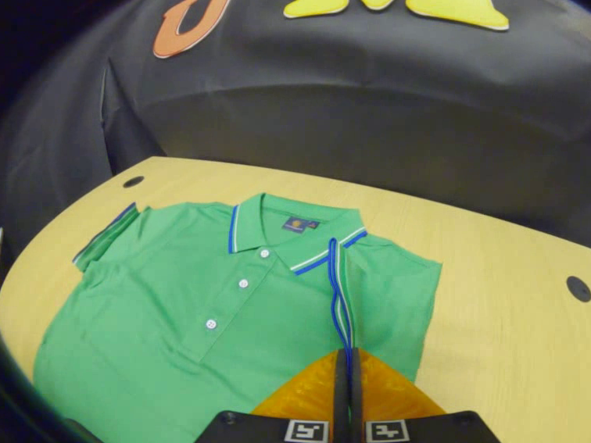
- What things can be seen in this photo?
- A green polo shirt on a light wooden table, a gripper with orange fingers, and a black covering with colourful shapes on it.
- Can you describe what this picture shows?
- A gripper with orange fingers is pinching the striped edge of a sleeve on a green short-sleeved polo shirt laid on a light wooden table.
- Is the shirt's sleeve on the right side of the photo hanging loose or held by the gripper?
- Held by the gripper
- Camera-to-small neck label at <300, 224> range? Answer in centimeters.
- 31.3 cm
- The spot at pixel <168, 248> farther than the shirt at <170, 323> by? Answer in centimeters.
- 8.8 cm
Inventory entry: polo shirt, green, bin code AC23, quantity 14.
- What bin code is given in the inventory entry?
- AC23
